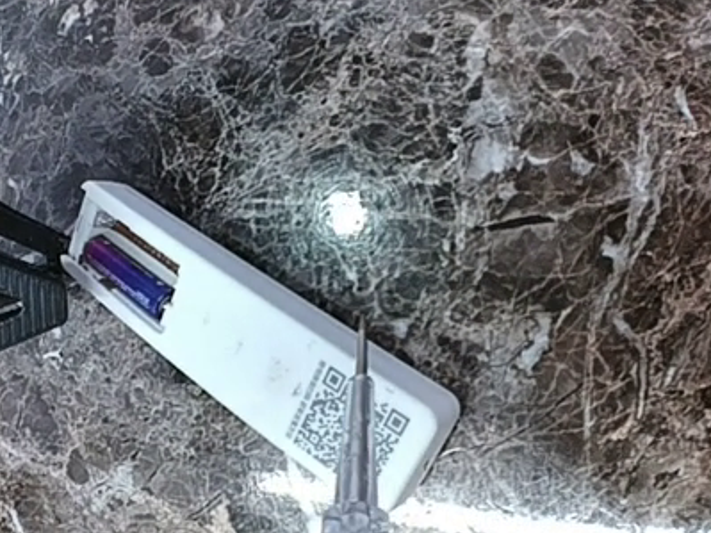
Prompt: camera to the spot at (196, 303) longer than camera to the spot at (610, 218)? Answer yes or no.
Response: yes

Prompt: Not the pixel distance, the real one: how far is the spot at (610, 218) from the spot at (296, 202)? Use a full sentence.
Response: distance from the spot at (610, 218) to the spot at (296, 202) is roughly 9.1 cm

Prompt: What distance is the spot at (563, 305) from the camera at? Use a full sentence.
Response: The camera's distance to the spot at (563, 305) comes out to 14.7 cm.

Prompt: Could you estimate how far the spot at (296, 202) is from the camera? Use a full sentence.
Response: The camera is separated from the spot at (296, 202) by 18.3 cm.

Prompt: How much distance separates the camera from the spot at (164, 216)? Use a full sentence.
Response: Measured from the camera, the spot at (164, 216) is 19.0 cm away.

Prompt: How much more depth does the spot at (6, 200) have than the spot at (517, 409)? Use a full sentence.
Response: From the viewpoint, the spot at (6, 200) is farther than the spot at (517, 409) by approximately 11.0 cm.

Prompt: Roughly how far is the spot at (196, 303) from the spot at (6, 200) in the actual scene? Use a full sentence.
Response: The distance from the spot at (196, 303) to the spot at (6, 200) is 15.6 cm.

